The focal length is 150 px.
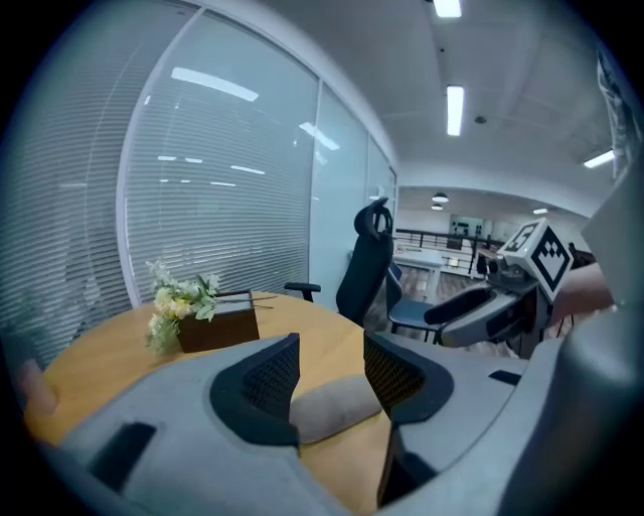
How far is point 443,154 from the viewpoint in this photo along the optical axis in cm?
245.4

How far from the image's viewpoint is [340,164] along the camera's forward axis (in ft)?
4.412

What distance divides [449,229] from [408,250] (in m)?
3.050

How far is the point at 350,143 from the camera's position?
4.691ft

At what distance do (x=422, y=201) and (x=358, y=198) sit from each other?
3.054 meters

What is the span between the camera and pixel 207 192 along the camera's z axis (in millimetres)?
569

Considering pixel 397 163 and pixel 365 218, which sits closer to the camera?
pixel 365 218

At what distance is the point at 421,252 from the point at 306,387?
1.919m

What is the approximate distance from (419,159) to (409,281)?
2791 millimetres

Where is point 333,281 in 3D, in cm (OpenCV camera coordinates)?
(8.6, 24.3, 158.4)

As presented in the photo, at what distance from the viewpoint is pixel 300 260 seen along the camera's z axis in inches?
45.09

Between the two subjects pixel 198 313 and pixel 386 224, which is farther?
pixel 386 224

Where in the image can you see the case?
(336, 407)

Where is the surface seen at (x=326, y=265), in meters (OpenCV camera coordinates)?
(0.010, 0.065, 1.426)

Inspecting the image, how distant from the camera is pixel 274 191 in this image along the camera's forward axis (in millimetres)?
861

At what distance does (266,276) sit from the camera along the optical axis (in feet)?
3.022

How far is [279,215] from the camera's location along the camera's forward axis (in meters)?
0.926

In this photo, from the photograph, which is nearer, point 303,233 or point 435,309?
point 435,309
